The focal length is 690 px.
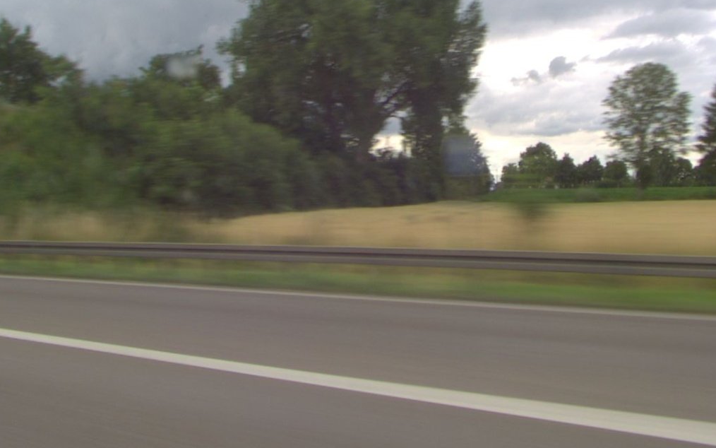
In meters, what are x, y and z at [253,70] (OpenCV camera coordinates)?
(-8.81, -12.40, 57.89)

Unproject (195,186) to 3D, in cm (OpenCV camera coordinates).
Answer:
(-797, -175, 3390)

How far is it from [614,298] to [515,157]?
5.47m

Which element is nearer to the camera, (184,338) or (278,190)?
(184,338)

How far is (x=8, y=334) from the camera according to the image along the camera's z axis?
8.37 metres

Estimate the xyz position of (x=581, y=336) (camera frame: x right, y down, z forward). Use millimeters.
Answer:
(2613, 1261, 8188)

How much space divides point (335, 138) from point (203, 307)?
5220 cm

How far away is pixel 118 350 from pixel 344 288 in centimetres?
558

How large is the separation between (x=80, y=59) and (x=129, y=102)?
20.1 ft

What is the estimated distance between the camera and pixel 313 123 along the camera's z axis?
202 feet

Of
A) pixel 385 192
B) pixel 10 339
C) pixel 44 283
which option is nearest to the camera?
pixel 10 339

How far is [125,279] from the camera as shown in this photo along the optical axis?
1473 centimetres

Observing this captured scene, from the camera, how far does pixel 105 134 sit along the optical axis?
38984mm

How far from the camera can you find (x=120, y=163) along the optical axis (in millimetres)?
37405

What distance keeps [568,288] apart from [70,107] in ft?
112

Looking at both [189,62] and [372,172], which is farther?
[189,62]

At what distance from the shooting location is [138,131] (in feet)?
125

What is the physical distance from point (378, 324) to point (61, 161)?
2857 cm

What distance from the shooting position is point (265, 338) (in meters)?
8.09

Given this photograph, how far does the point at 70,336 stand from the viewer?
8.27 m

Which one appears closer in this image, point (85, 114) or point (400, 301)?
point (400, 301)

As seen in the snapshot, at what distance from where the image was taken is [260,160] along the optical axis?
1562 inches

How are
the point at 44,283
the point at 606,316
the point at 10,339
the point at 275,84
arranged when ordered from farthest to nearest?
the point at 275,84, the point at 44,283, the point at 606,316, the point at 10,339
